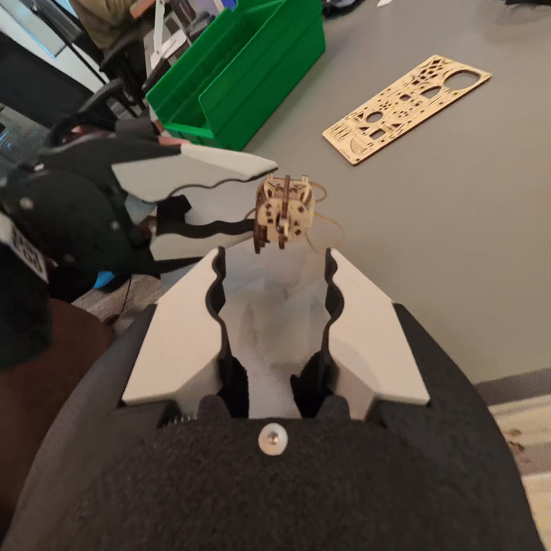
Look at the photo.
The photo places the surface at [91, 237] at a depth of 0.159 m.
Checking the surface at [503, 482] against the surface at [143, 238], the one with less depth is the surface at [503, 482].
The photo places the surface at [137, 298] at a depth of 1.501 m.
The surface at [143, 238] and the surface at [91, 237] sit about 0.031 m from each other.
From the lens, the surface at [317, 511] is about 0.041 m away.
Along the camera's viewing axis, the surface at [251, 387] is 0.232 m out.
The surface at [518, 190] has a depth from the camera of 0.201 m.
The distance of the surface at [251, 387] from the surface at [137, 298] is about 1.520 m.
